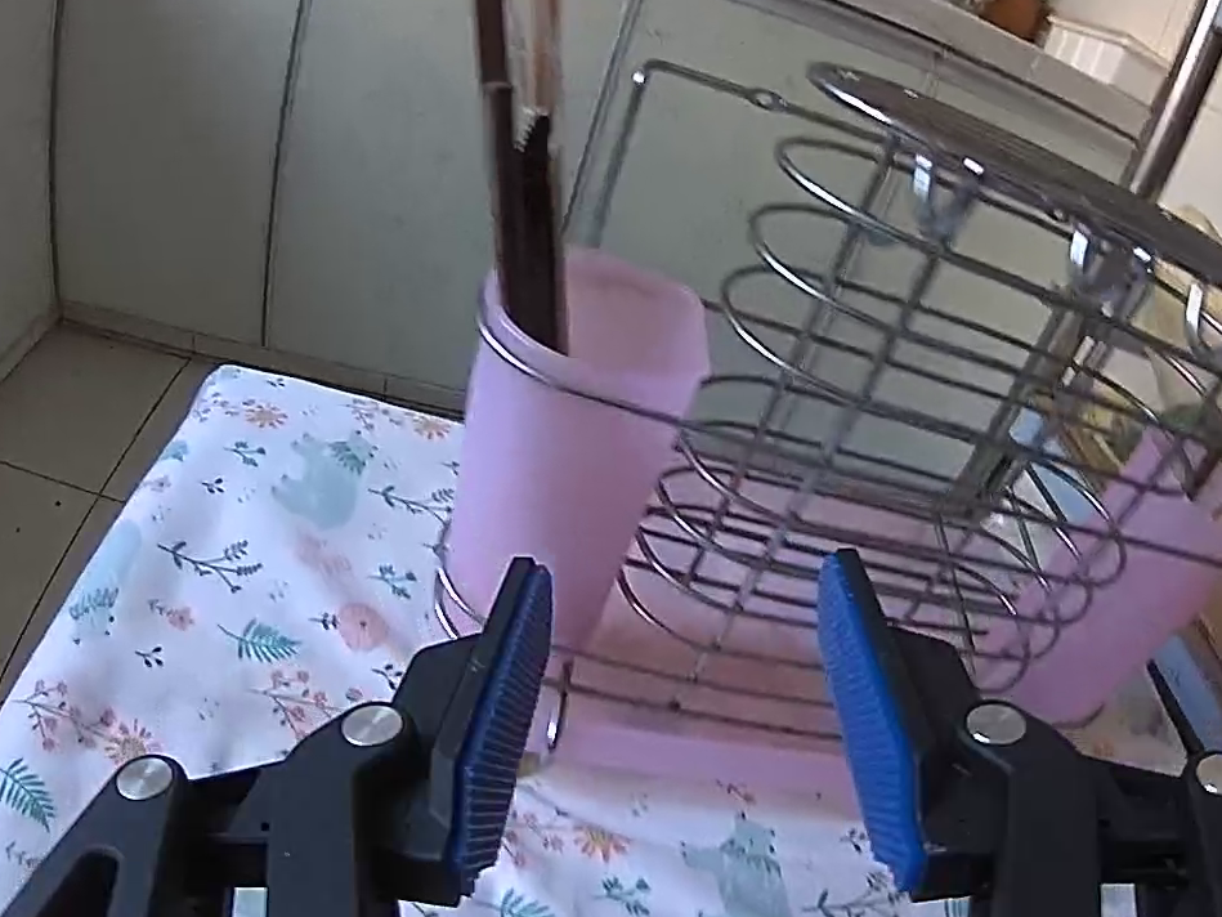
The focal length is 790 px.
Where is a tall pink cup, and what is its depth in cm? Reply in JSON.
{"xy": [555, 466], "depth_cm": 19.6}
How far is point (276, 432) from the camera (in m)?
0.334
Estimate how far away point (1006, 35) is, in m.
0.899
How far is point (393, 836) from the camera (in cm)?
6.4
